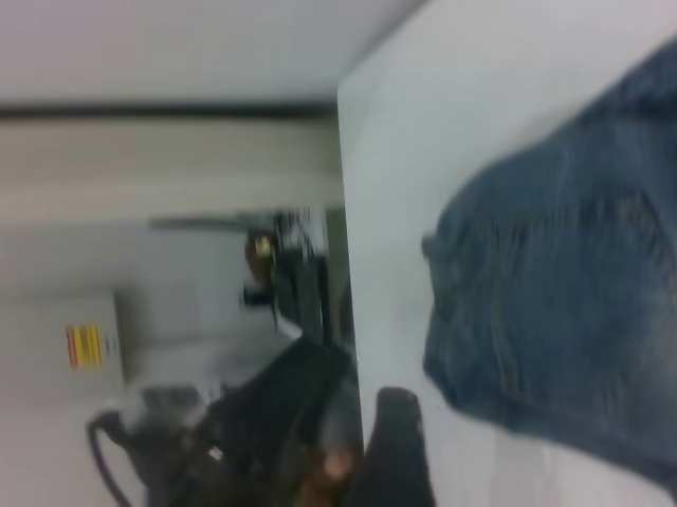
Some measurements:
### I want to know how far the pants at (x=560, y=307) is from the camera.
36.0 centimetres.

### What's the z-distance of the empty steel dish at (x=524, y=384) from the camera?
I can't spot any empty steel dish.

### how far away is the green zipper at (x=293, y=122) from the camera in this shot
The camera can't see the green zipper from here.

